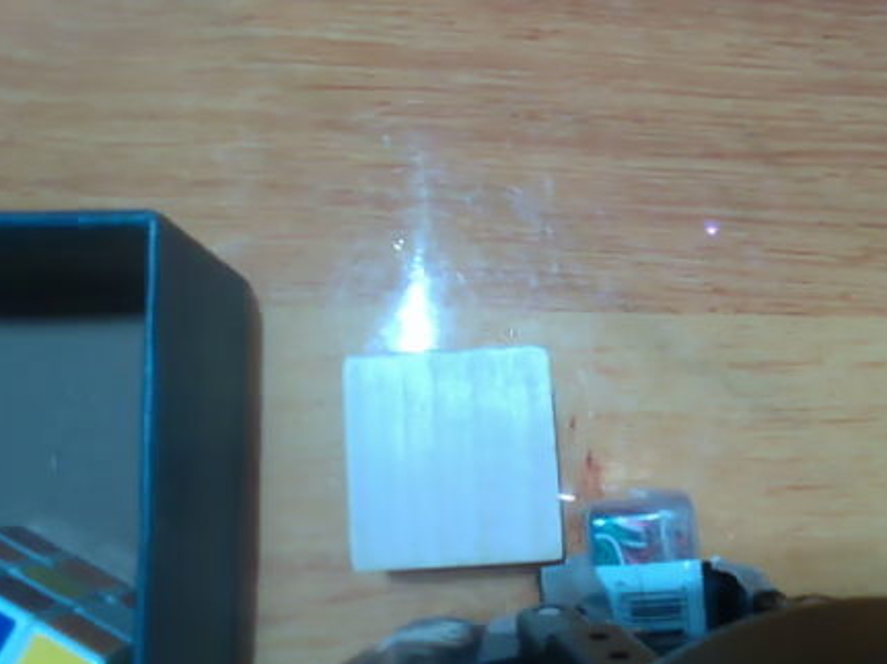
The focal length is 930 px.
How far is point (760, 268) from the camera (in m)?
0.27
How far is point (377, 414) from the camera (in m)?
0.21
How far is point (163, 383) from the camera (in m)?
0.20
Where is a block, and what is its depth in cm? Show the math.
Location: (453, 469)
Edges: (445, 353), (457, 566)
Apparent size = sqrt((457 - 445)^2 + (566 - 353)^2) = 213 px
True size ≈ 4.9 cm
Depth = focal length * true size / apparent size = 930 * 4.9 / 213 = 21.4 cm
